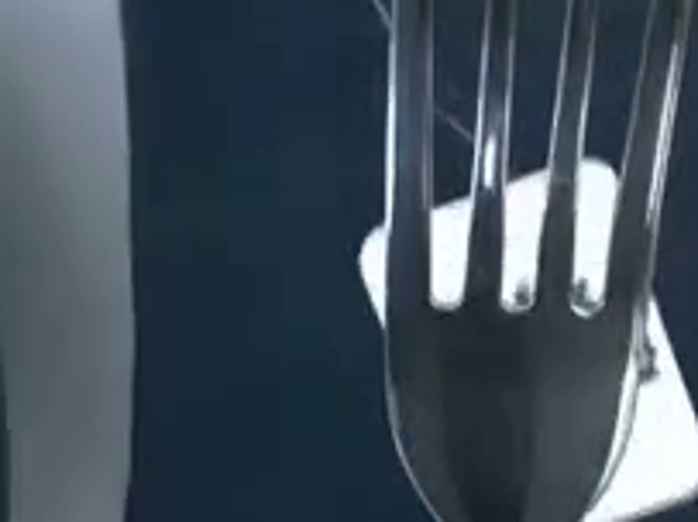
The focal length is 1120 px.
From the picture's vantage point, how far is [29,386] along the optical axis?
0.178m

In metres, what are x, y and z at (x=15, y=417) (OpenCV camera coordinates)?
(-0.053, 0.025, 0.179)

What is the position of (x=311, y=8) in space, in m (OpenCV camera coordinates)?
(-0.005, -0.034, 0.157)

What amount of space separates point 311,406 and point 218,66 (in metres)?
0.050

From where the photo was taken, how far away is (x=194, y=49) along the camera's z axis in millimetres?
161

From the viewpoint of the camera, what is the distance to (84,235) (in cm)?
17.3

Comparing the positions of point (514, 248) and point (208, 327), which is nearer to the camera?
point (514, 248)

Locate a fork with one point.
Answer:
[510, 417]

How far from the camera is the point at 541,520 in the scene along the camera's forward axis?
101mm

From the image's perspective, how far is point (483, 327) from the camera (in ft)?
0.337

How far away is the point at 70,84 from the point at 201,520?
0.068 metres

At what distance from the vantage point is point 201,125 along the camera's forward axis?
6.39 inches

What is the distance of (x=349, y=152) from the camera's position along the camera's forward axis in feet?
0.521

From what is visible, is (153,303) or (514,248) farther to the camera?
(153,303)

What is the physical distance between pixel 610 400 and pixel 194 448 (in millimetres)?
84

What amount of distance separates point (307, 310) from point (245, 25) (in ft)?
0.132

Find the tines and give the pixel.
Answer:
[579,12]

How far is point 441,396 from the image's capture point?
10.4cm
